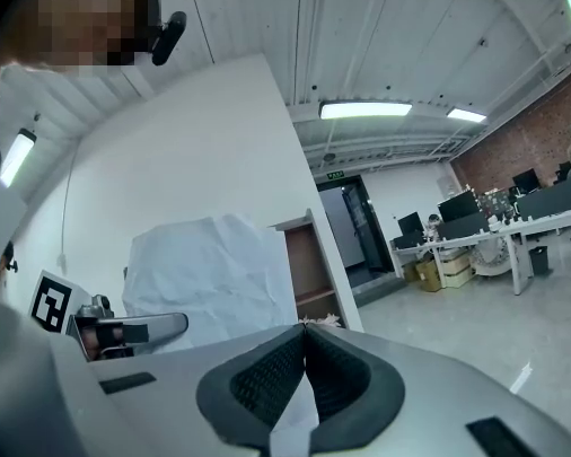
**Question:** The spot at column 182, row 190: less than 4.2 feet from camera? (yes/no)
**Answer:** yes

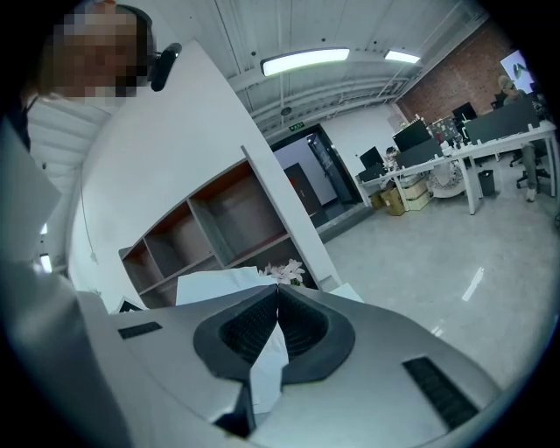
**Question:** The spot at column 279, row 213: less than 0.57 feet from camera? (yes/no)
**Answer:** no

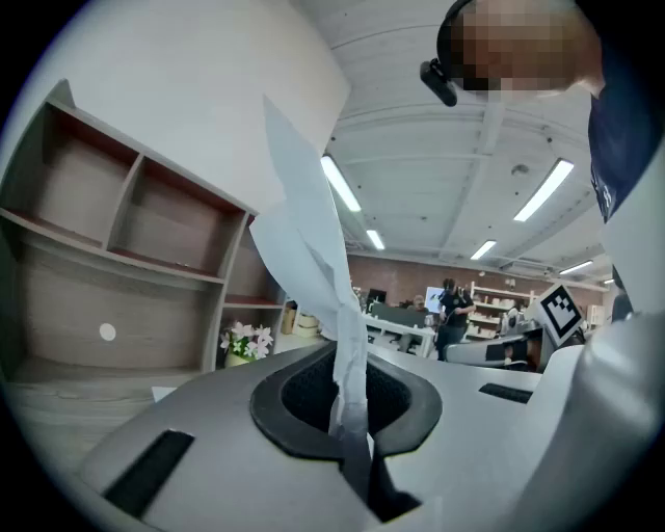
**Question:** The spot at column 482, row 295: less than 30 feet from camera? (yes/no)
**Answer:** yes

